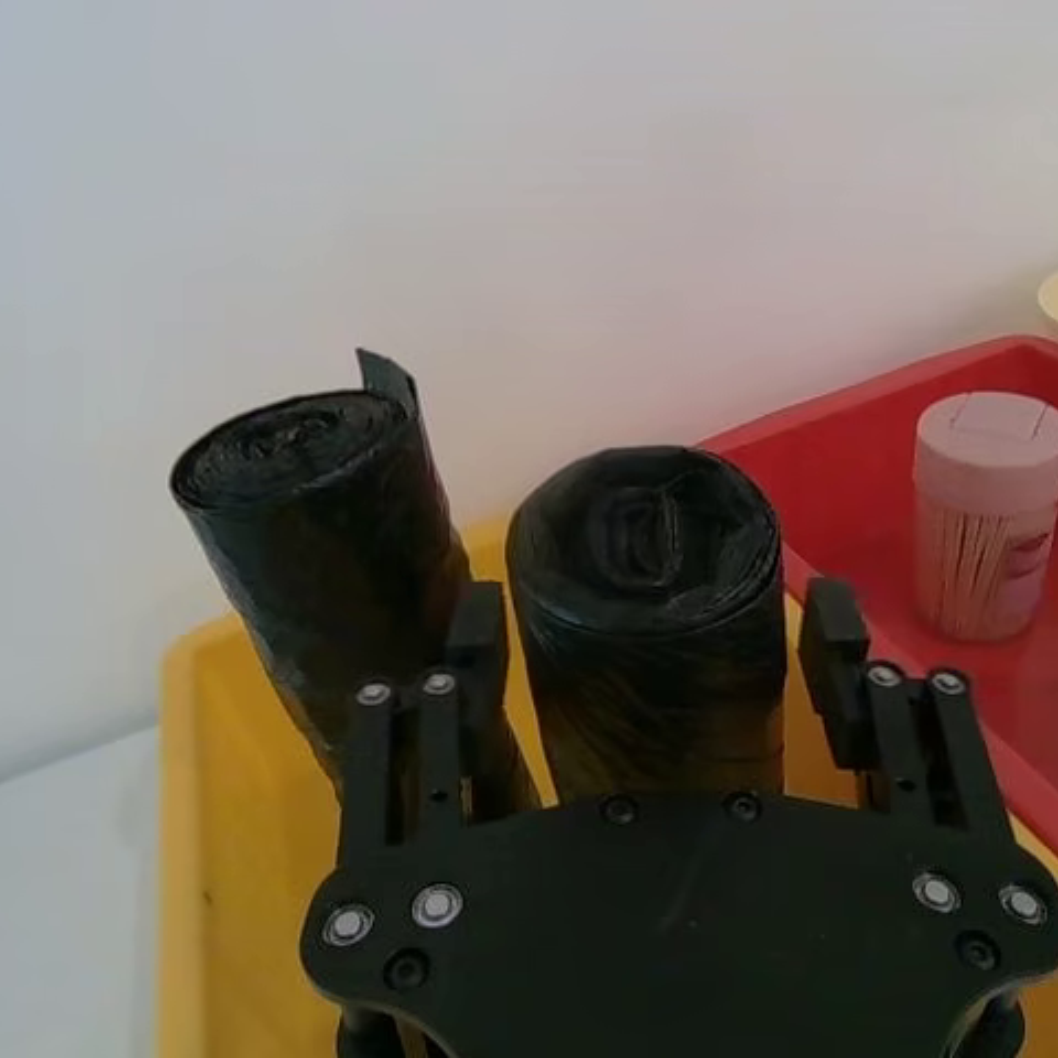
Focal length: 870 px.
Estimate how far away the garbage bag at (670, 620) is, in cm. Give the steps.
Actual size ≈ 4.5 cm
Opposite edges: (517, 627), (784, 616)
Size in the image = √((784 - 517)² + (627 - 616)²) = 267 px
Depth = focal length × actual size / size in the image = 870 × 4.5 / 267 = 14.7 cm
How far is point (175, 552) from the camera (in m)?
0.332
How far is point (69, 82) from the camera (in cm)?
24.6
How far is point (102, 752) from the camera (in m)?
0.346
